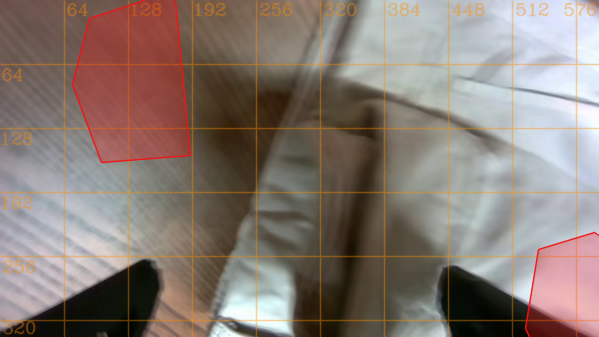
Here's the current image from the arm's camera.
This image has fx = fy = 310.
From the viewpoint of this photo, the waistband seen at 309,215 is 16.0 centimeters away.
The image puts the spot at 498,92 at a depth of 16.0 centimeters.
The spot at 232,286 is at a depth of 17.0 centimeters.
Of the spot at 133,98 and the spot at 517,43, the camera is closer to the spot at 133,98.
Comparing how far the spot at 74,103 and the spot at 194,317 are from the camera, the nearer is the spot at 74,103.
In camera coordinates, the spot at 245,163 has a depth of 15.0 centimeters.
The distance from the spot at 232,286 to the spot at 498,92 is 17.9 centimeters.
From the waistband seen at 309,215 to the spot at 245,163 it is 4.3 centimeters.
